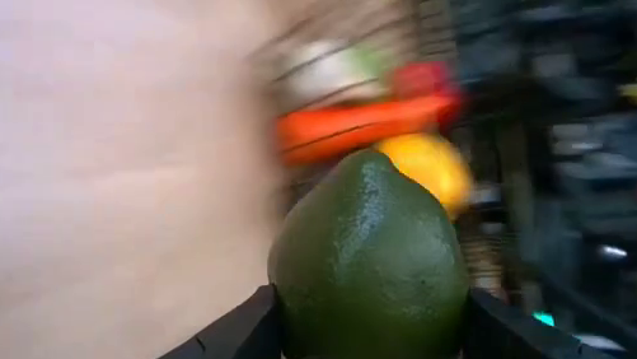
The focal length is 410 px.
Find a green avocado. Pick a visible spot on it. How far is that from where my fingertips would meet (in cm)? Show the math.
Where the fingertips would meet: pixel (359, 305), depth: about 11.0 cm
Green avocado: pixel (370, 287), depth: about 8.5 cm
Ahead = object depth - fingertip depth = 8.5 - 11.0 = -2.5 cm
Right of the fingertips: about 0.0 cm
Down from the fingertips: about -0.8 cm
Distance = sqrt(ahead^2 + right^2 + down^2) = sqrt((-2.5)^2 + 0.0^2 + (-0.8)^2) = 2.6 cm
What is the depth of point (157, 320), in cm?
20.7
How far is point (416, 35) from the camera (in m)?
0.481
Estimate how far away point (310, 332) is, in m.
0.090
